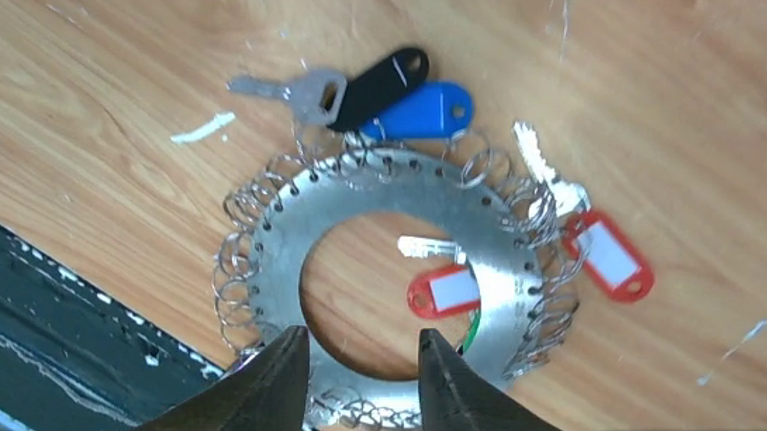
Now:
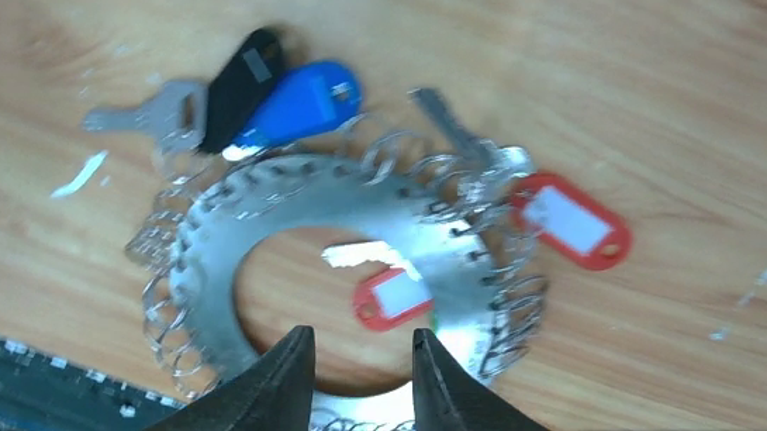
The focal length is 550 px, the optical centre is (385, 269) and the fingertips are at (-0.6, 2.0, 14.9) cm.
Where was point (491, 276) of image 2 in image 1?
[537, 288]
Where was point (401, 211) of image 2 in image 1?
[478, 217]
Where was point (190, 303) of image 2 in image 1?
[262, 262]
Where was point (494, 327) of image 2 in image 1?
[526, 335]
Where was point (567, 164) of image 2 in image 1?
[616, 208]
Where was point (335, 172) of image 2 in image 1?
[435, 172]
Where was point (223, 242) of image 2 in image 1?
[313, 213]
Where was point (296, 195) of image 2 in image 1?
[395, 184]
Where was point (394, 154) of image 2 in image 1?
[486, 169]
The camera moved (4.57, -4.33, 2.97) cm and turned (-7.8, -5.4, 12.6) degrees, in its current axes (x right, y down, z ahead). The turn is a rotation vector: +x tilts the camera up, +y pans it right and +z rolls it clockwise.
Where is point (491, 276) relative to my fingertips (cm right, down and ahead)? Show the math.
Same point in image 1: (537, 288)
Lens distortion: small
With the camera's turn undone = (537, 288) rotated by (7.8, 5.4, -12.6) degrees = (588, 172)
Disparity in y = 172 − 276 = -104 px
Pixels from centre = 172 − 269 = -97 px
Depth = (focal length × move down − pixels from centre × move ahead) / disparity = (550 × (-4.33) − (-97) × 2.97) / (-104) = (-2381.5 − (-288.09)) / (-104) = -2093.41 / (-104) = 20.1 cm
Right of the camera = (x − centre x) × depth / focal length = (491 − 385) × 20.1 / 550 = 3.9 cm
Down from the camera = (y − centre y) × depth / focal length = (276 − 269) × 20.1 / 550 = 0.3 cm
Offset = (right, down, depth) − fingertips = (3.9, 0.3, 20.1) − (-0.6, 2.0, 14.9) = (4.5, -1.7, 5.2) cm
If I closed now, would that point be between the fingertips? no
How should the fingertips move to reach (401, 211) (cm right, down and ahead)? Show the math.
Same point in image 1: (478, 217)
Lens distortion: small
With the camera's turn undone = (478, 217) rotated by (7.8, 5.4, -12.6) degrees = (512, 113)
Disparity in x = 512 − 401 = 111 px
Pixels from centre = 512 − 385 = 127 px
Depth = (focal length × move right − pixels from centre × move ahead) / disparity = (550 × 4.57 − 127 × 2.97) / 111 = (2513.5 − 377.19) / 111 = 2136.31 / 111 = 19.2 cm
Right of the camera = (x − centre x) × depth / focal length = (401 − 385) × 19.2 / 550 = 0.6 cm
Down from the camera = (y − centre y) × depth / focal length = (211 − 269) × 19.2 / 550 = -2.0 cm
Offset = (right, down, depth) − fingertips = (0.6, -2.0, 19.2) − (-0.6, 2.0, 14.9) = (1.2, -4.0, 4.3) cm
If I closed now, would that point be between the fingertips? no
